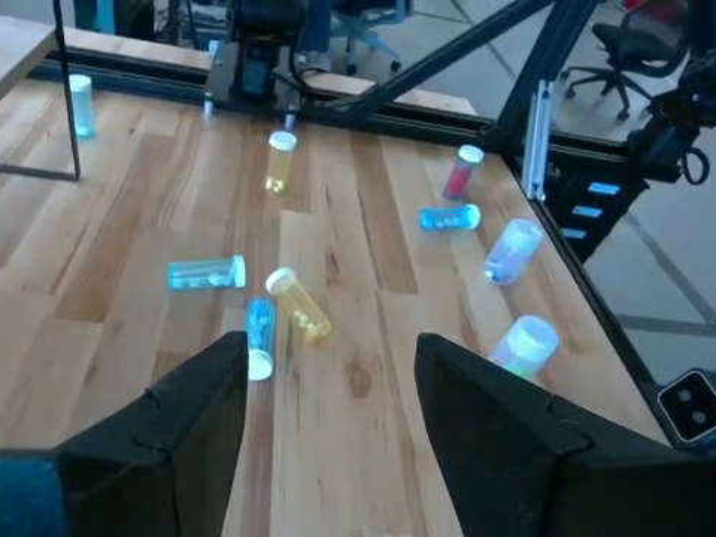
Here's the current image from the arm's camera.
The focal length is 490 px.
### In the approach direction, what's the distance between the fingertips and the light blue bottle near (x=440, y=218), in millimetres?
About 415 millimetres.

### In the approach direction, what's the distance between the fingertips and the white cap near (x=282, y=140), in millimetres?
About 405 millimetres.

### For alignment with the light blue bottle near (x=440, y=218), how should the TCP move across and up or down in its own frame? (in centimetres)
It's 14 centimetres right and 7 centimetres down.

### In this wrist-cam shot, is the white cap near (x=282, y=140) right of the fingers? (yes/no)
No

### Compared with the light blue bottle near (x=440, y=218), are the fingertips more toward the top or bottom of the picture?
The fingertips are closer to the bottom edge than the light blue bottle near (x=440, y=218).

